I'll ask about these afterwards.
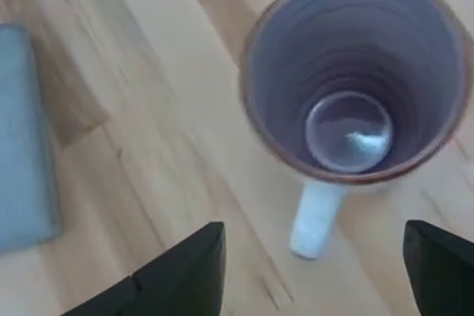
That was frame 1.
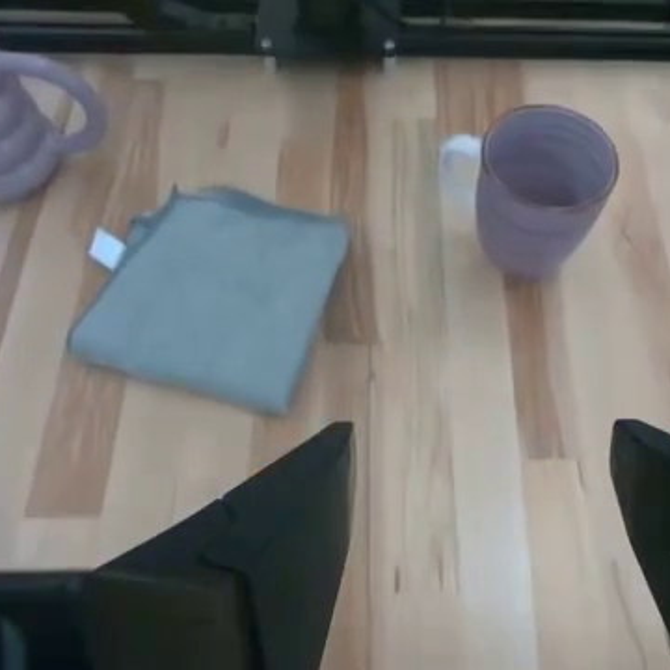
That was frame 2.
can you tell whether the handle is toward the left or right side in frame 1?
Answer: Right.
